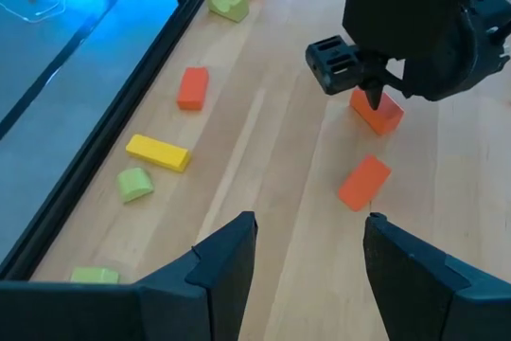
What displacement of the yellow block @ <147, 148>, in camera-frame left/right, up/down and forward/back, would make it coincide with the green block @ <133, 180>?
left by 0.5 cm; down by 3.7 cm; back by 2.2 cm
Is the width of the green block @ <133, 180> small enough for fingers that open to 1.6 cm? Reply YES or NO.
NO
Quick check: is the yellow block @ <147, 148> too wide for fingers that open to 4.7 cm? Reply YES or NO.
NO
